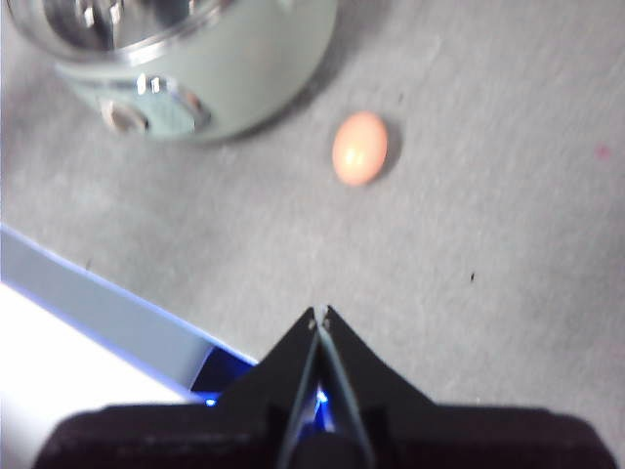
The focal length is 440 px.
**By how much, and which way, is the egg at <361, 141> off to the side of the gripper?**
1.3 in right

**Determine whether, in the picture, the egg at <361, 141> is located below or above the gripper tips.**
above

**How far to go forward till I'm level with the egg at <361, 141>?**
8.9 in

